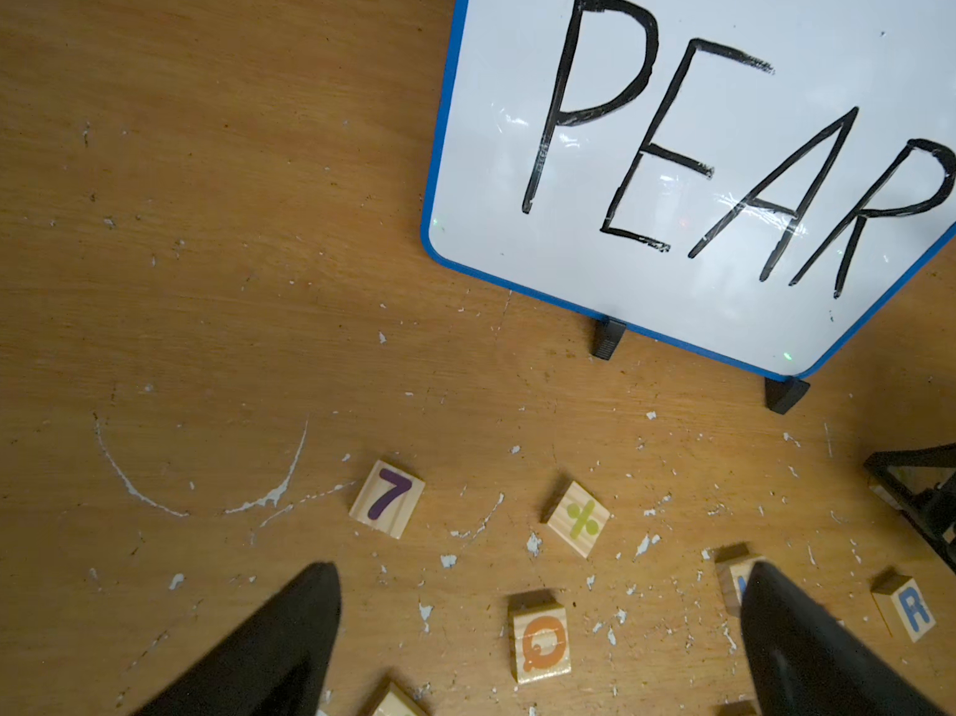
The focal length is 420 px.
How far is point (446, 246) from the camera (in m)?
0.266
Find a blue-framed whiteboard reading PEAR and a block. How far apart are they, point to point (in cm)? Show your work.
Blue-framed whiteboard reading PEAR: pixel (718, 146), depth: about 22.4 cm
Block: pixel (389, 494), depth: about 22.5 cm
Offset in the image plane: about 24.7 cm
Depth offset = 22.5 - 22.4 = 0.1 cm
Distance = sqrt(offset in the image plane^2 + depth offset^2) = sqrt(24.7^2 + 0.1^2) = 24.7 cm
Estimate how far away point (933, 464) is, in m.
0.278
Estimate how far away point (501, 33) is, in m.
0.204
